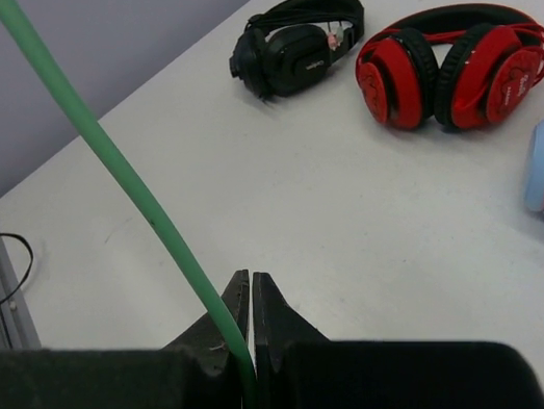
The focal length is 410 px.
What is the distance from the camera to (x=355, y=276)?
0.340m

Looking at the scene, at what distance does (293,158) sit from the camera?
45.1cm

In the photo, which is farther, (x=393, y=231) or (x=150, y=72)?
(x=150, y=72)

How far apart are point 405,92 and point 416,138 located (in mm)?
59

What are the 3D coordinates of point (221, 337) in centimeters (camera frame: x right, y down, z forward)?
(-1.1, 2.9, 8.6)

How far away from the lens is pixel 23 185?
0.619 meters

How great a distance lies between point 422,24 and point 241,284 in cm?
44.7

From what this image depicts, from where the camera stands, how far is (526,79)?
354 millimetres

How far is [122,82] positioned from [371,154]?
19.41 inches

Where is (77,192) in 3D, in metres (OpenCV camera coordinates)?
(-0.270, -0.017, 0.555)

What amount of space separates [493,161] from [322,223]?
0.517ft

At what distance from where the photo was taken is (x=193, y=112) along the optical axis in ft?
1.895

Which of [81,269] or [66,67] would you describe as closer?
[81,269]

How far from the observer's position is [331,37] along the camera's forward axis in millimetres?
485

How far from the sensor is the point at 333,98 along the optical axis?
49.4 centimetres

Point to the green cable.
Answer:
(114, 158)

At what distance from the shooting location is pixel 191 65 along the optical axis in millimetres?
668

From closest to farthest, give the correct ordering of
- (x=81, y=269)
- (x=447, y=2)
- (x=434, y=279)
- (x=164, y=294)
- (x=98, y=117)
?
(x=434, y=279) → (x=164, y=294) → (x=81, y=269) → (x=447, y=2) → (x=98, y=117)
